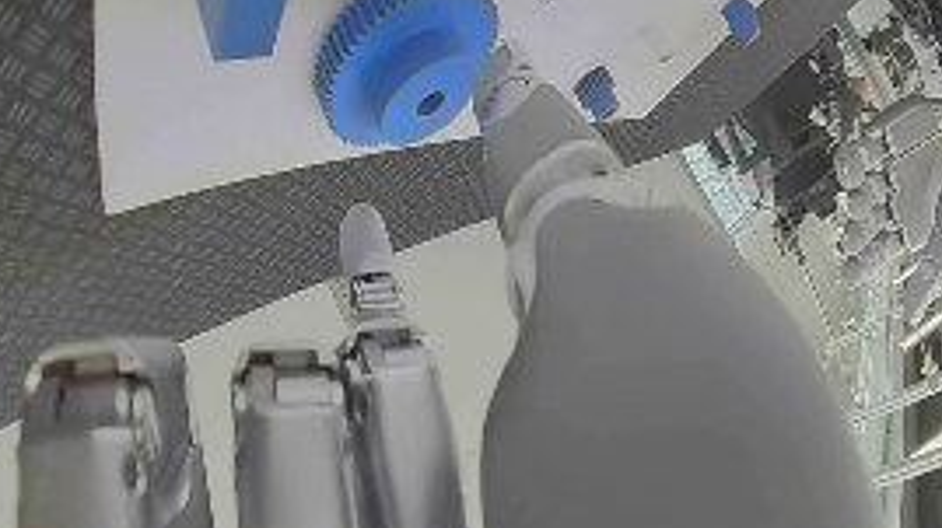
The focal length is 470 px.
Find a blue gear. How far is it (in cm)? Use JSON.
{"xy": [400, 57], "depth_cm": 12.6}
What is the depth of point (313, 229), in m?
0.227
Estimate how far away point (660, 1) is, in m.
0.220
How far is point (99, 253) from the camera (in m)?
0.136
